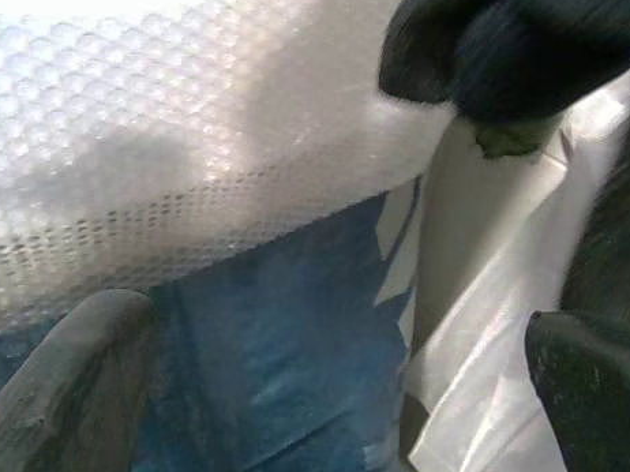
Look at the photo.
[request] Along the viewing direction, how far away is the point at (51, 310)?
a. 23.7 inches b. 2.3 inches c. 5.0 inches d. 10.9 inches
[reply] d. 10.9 inches
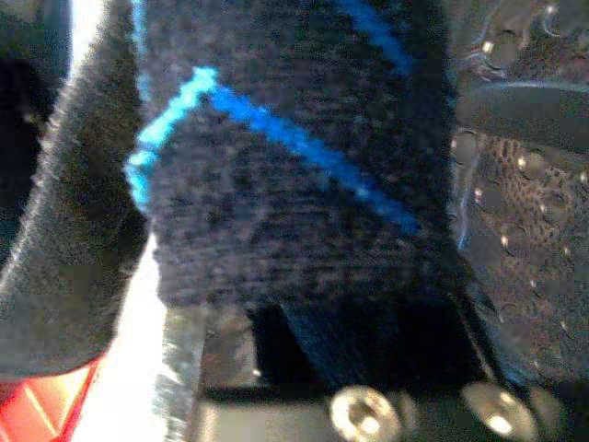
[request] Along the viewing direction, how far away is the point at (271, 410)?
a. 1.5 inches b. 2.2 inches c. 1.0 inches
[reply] b. 2.2 inches
